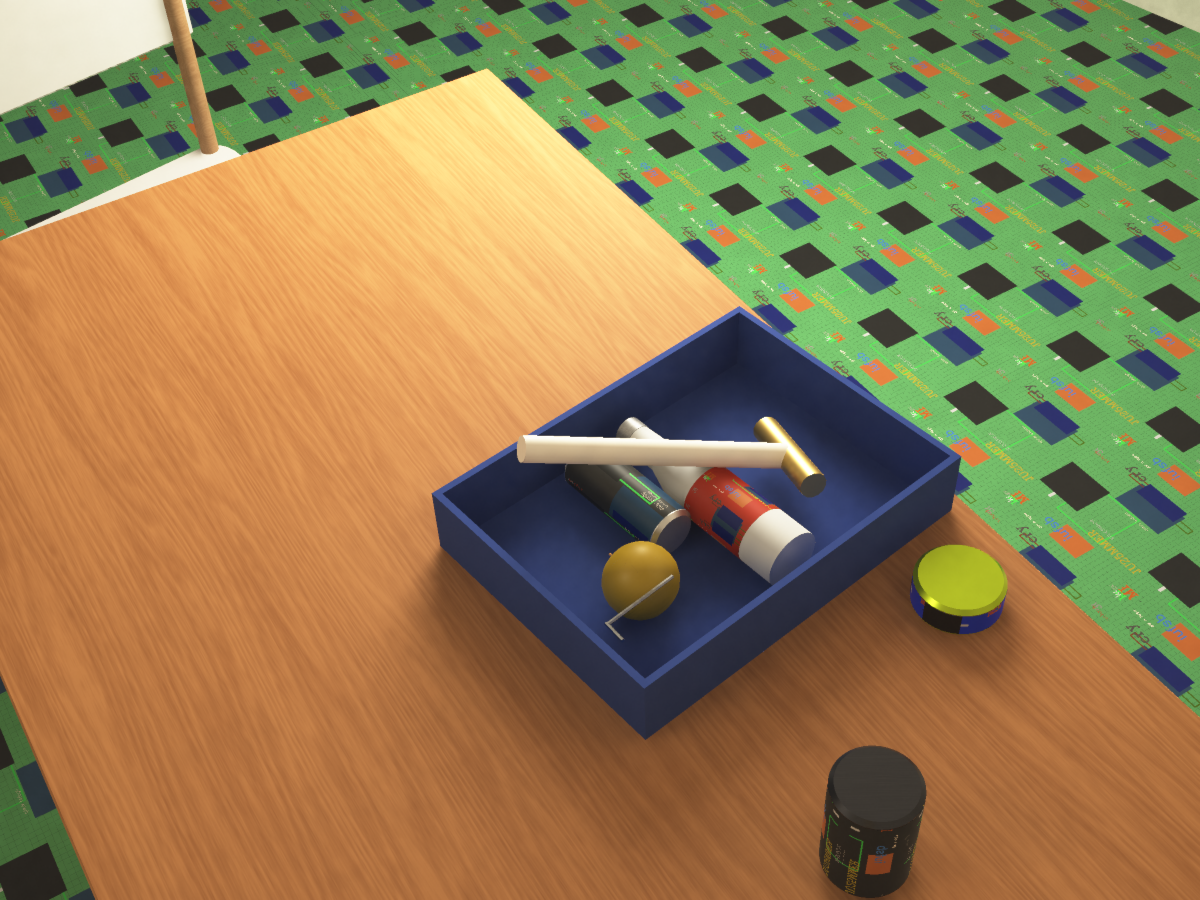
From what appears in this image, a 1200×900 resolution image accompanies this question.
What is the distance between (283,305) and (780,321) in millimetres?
1246

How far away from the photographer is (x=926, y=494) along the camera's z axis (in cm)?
144.7

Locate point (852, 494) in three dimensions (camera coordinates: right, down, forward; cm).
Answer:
(24.9, 4.4, 152.2)

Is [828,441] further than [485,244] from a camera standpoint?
No

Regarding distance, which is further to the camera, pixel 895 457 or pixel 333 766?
pixel 895 457

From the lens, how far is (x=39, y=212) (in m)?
3.116

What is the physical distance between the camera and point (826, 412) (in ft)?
5.177

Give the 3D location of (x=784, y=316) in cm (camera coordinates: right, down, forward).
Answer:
(33.6, -24.3, 280.8)

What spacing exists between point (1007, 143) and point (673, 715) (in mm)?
2160

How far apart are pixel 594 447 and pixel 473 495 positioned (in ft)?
0.476

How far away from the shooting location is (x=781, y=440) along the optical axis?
1.495 meters

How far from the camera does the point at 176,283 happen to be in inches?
70.83

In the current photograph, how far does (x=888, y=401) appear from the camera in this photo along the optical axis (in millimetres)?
2642

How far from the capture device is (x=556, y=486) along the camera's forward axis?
5.065 feet

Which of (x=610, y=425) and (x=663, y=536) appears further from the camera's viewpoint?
(x=610, y=425)

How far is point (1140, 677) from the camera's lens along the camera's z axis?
136.0cm

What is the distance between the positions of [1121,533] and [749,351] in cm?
104.8
